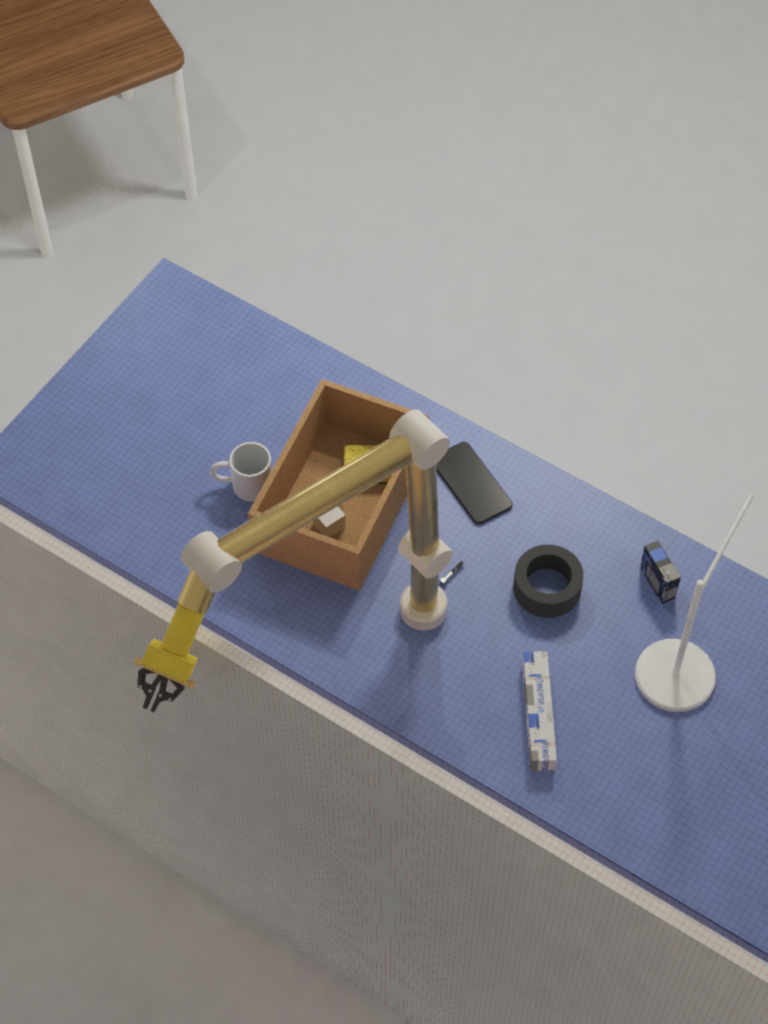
<question>Say how far the mug at (246, 469) is from the box at (539, 711).</question>
<answer>~2.3 feet</answer>
<question>Say how far point (251, 132) is from point (433, 596).</question>
<answer>~6.6 feet</answer>
<question>Say how far point (486, 410) is from the block at (331, 522).</question>
<answer>~3.8 feet</answer>
<question>Say how far point (468, 457) is from point (318, 407).</question>
<answer>~0.9 feet</answer>
<question>Say how far point (419, 526) is from point (45, 1004).</question>
<answer>~4.3 feet</answer>
